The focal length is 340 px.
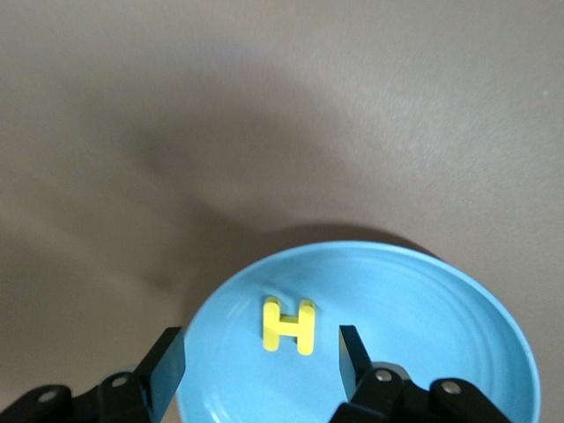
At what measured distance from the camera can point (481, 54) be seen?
0.508ft

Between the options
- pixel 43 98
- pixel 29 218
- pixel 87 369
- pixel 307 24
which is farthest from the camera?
pixel 87 369

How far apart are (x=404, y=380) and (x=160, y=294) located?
0.486 feet

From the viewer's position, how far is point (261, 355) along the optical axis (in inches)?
8.14

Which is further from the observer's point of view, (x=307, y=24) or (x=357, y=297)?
(x=357, y=297)

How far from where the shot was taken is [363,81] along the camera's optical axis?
0.535 ft

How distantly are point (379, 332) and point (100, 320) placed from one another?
0.565 feet

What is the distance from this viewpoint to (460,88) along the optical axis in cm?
15.9

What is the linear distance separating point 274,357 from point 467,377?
0.113 m

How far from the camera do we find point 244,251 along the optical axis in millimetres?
192

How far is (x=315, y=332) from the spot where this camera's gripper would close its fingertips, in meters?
0.048

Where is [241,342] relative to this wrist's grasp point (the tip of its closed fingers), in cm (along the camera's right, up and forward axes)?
(-1.5, -1.8, 4.1)

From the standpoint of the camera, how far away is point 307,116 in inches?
6.69

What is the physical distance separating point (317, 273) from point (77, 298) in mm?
152

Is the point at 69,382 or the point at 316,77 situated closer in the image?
the point at 316,77

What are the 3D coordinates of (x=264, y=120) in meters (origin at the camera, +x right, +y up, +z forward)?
(-0.010, 0.047, 0.173)

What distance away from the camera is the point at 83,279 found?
20.8 centimetres

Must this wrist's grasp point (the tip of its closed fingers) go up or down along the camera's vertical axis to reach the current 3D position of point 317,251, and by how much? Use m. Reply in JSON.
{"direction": "up", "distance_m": 0.040}

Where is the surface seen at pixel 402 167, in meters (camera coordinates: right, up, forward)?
(0.060, 0.023, 0.172)

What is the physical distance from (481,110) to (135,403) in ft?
0.599

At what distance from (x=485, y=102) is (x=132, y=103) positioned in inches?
6.90

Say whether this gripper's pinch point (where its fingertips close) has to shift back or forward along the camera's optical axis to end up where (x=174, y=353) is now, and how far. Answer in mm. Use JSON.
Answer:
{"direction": "back", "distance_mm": 24}

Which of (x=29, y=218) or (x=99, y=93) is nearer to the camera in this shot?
(x=99, y=93)

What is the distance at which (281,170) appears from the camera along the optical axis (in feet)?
0.585

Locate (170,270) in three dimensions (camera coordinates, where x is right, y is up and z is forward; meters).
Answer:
(-0.067, -0.034, 0.201)

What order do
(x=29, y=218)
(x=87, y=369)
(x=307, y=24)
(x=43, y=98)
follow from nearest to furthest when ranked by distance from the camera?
(x=307, y=24) → (x=43, y=98) → (x=29, y=218) → (x=87, y=369)

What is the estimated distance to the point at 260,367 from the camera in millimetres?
209
